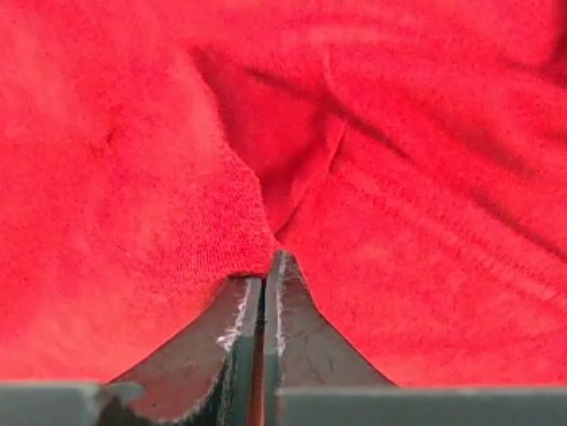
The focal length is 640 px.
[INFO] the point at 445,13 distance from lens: 19.2 cm.
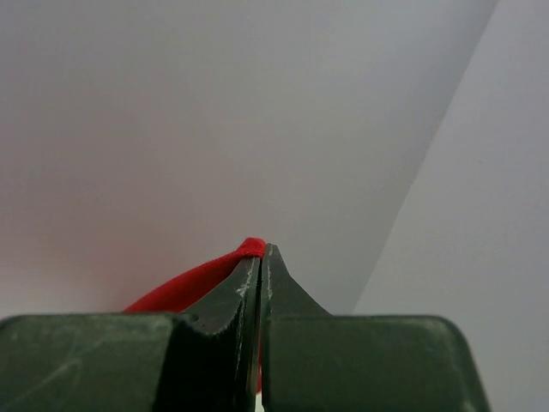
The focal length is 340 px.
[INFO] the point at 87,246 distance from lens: 61.2 cm.
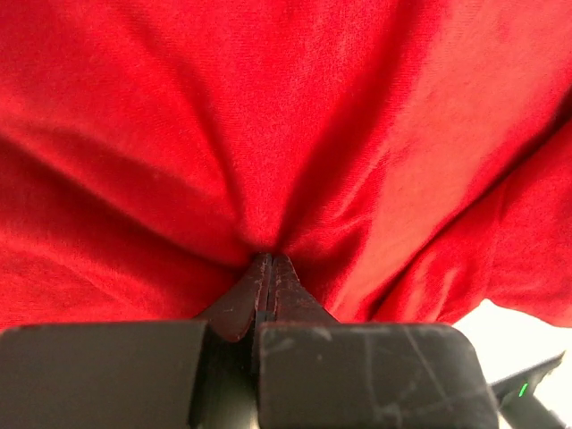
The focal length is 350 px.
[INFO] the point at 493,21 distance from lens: 13.3 cm.
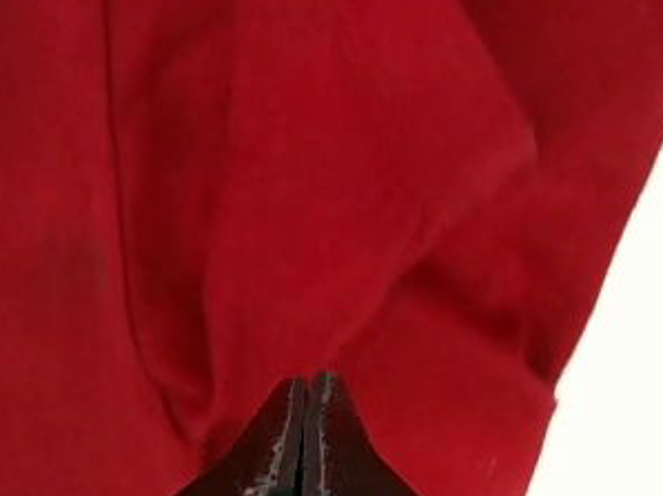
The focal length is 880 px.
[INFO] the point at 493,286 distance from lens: 20.5 cm.
